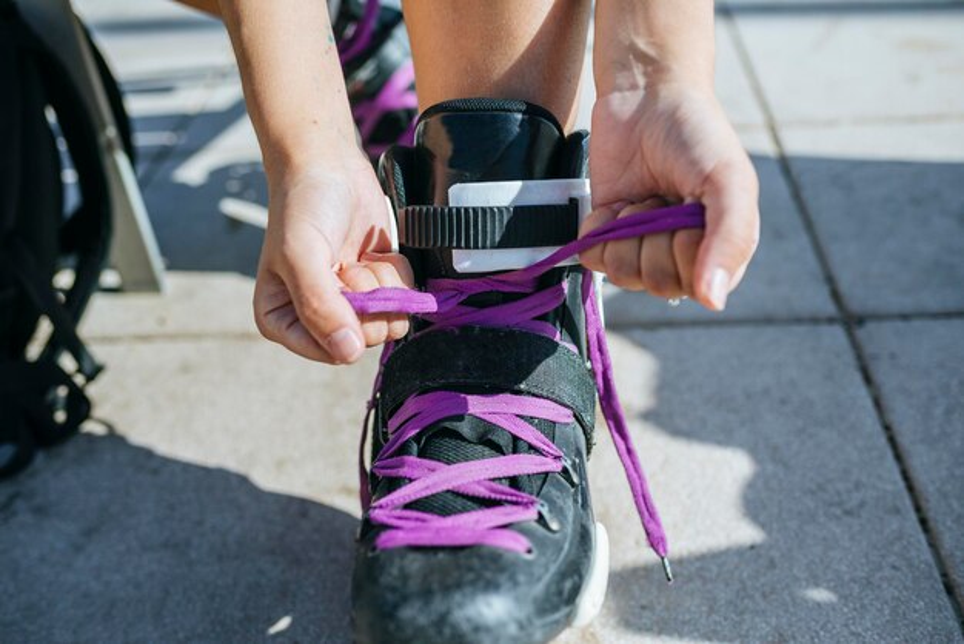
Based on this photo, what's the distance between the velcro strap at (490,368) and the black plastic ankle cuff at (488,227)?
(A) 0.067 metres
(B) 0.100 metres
(A)
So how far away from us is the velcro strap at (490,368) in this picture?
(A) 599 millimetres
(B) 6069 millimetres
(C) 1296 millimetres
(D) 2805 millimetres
(A)
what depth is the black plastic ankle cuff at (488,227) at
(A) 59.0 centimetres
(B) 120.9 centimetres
(A)
